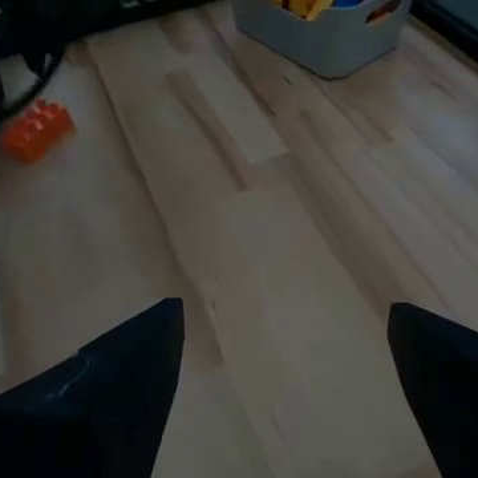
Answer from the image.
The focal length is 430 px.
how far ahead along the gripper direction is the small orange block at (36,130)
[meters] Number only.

0.33

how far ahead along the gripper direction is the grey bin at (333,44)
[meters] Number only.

0.38

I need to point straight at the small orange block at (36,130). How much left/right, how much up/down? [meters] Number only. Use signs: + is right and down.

-0.22, -0.01

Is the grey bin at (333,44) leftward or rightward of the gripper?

right

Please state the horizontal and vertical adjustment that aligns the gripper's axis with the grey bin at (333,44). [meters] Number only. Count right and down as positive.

0.07, -0.09

